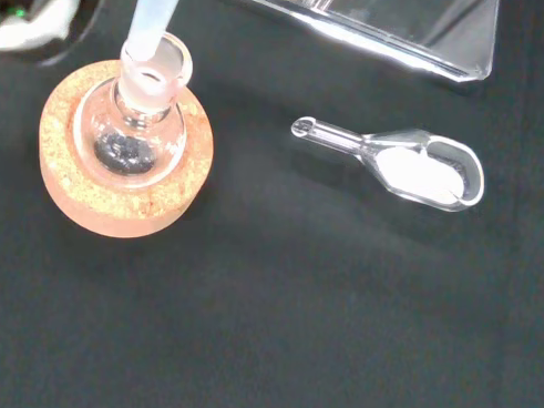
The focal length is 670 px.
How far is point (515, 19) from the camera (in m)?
0.422
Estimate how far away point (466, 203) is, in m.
0.360
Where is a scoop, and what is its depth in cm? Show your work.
Pixel: (428, 169)
Edge pixels: (291, 127), (483, 185)
Span in pixels = √((483 - 291)² + (185 - 127)²) = 201 px
Physical span ≈ 10.8 cm
Depth = focal length × physical span / span in pixels = 670 × 10.8 / 201 = 36.0 cm
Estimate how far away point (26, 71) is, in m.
0.333
